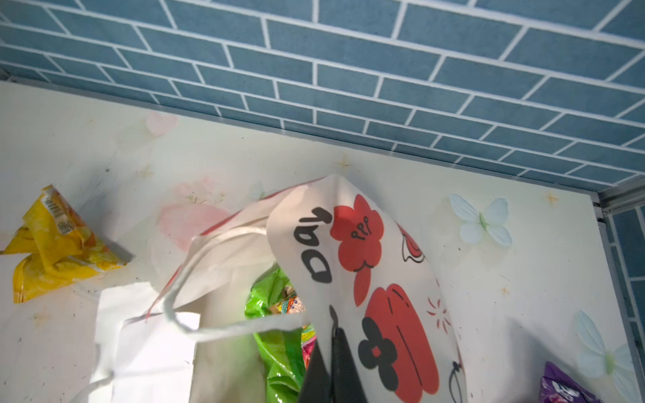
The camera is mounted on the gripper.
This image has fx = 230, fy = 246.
Q1. Which sits in front relative to the camera, pixel x=261, y=33 or pixel x=189, y=223?
A1. pixel x=261, y=33

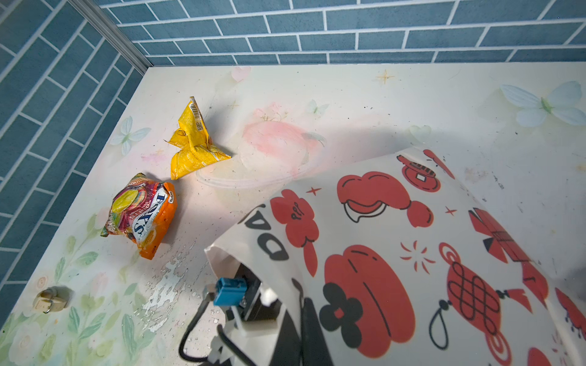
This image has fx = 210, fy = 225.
Q2. Which sits in front relative to the camera, pixel x=280, y=87 or pixel x=301, y=319?
A2. pixel x=301, y=319

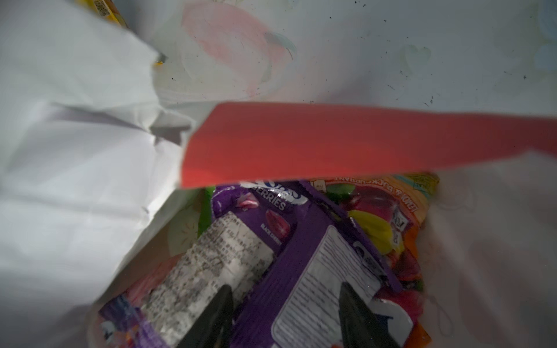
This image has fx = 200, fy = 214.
Q3. Which sits in front relative to the camera, pixel x=150, y=212 or pixel x=83, y=155?
A3. pixel x=83, y=155

